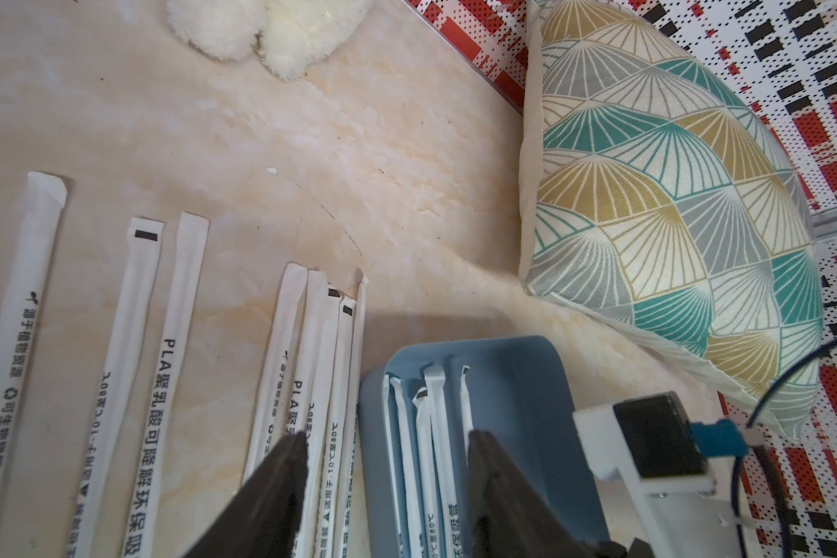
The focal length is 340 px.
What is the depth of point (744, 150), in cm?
30.1
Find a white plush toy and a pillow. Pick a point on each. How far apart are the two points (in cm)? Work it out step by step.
White plush toy: at (297, 2), depth ≈ 24.3 cm
Pillow: at (668, 240), depth ≈ 26.3 cm
Offset across the image ≈ 32.5 cm
Depth offset = 26.3 - 24.3 = 2.0 cm
Distance = sqrt(offset across the image^2 + depth offset^2) = sqrt(32.5^2 + 2.0^2) = 32.6 cm
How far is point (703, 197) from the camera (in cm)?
27.4
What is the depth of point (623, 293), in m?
0.258
